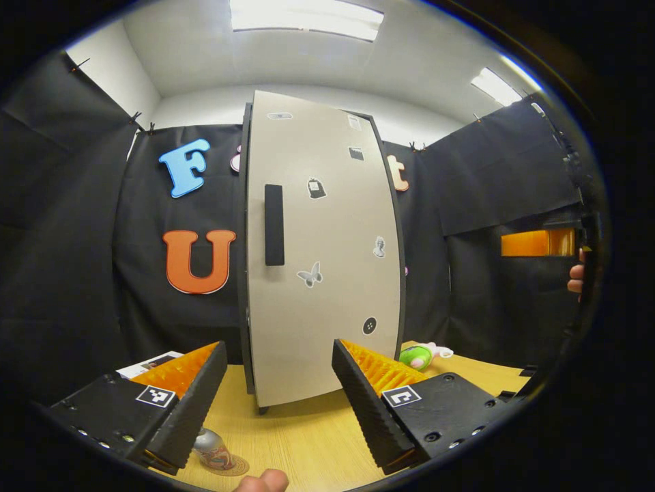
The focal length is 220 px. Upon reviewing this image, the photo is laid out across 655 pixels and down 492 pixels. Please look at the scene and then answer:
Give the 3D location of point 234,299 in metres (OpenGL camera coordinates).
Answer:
(-0.343, -0.231, -0.741)

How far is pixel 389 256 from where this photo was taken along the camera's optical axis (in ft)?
1.58

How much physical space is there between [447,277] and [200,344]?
53.48 inches

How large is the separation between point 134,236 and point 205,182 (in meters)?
0.42

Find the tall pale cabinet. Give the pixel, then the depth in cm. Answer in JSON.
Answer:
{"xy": [328, 286], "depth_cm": 38.6}

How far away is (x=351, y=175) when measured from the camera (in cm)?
45.6

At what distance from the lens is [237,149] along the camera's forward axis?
36.19 inches

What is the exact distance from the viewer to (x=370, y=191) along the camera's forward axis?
0.48 metres

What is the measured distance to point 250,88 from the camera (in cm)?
133.1

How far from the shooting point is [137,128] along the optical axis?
0.63 meters

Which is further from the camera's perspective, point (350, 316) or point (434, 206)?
point (434, 206)

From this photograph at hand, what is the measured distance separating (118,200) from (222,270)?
0.62m

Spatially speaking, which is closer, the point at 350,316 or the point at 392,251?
the point at 350,316

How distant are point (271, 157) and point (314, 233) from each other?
0.18 metres

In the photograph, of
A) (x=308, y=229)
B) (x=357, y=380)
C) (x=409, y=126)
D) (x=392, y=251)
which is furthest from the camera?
(x=409, y=126)

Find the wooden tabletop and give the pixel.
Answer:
[301, 437]

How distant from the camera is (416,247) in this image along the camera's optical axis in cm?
115.3

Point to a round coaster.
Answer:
(235, 467)

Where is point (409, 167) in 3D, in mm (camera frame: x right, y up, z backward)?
(542, 555, -1253)

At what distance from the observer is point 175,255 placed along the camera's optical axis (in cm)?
71.1

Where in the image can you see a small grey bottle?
(212,451)
